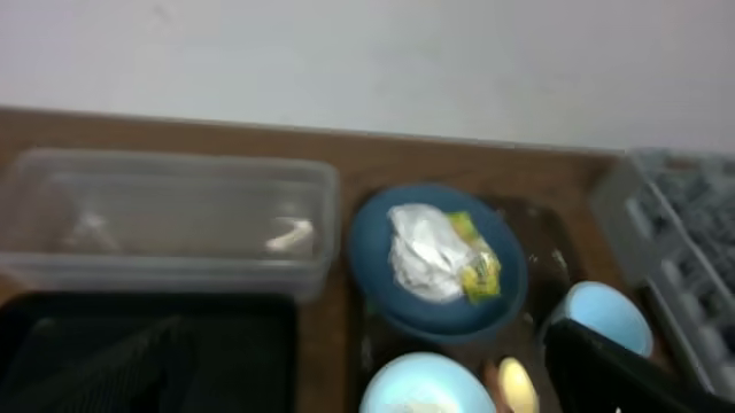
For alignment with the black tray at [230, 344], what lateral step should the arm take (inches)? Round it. left by 6 inches
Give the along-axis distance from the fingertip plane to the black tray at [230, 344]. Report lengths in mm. 204 millimeters
